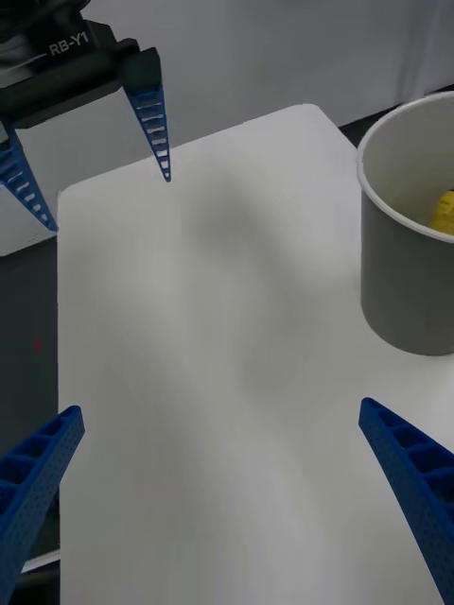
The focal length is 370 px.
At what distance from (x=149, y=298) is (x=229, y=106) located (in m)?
1.321

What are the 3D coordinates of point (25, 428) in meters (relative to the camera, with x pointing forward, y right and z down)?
(1.309, -0.704, 0.439)

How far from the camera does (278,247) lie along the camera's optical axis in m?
0.602

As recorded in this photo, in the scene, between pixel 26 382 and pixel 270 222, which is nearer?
pixel 270 222

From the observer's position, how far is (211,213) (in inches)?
26.74

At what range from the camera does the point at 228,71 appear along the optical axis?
58.42 inches

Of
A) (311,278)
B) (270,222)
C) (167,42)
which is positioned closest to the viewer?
(311,278)

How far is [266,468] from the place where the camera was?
422 mm

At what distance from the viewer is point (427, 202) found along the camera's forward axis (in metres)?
0.462

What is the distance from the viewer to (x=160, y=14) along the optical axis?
1.279 meters

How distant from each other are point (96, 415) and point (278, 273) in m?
0.331

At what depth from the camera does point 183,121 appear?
1.586 metres

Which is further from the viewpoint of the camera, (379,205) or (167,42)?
(167,42)

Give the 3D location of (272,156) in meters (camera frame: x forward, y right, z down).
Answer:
(0.735, 0.098, -0.295)

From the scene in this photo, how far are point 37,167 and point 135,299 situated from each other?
4.163 ft

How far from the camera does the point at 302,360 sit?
48.6cm

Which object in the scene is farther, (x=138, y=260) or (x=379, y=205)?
(x=138, y=260)

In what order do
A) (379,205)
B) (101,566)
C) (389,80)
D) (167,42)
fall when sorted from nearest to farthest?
(379,205) < (101,566) < (167,42) < (389,80)

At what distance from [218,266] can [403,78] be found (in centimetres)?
177.8

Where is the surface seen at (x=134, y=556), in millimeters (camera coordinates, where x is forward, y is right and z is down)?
(395, -95, 270)

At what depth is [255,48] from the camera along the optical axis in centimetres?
145.1

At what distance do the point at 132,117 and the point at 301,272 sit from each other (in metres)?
1.280

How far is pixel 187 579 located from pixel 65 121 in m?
1.571
